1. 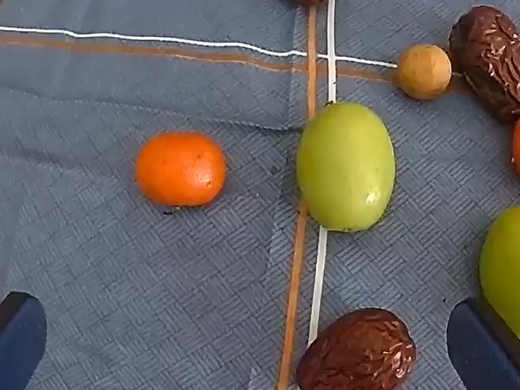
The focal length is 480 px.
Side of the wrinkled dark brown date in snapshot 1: right.
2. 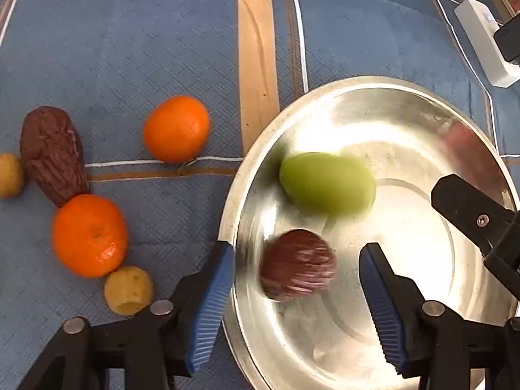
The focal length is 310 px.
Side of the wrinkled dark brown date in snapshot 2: left.
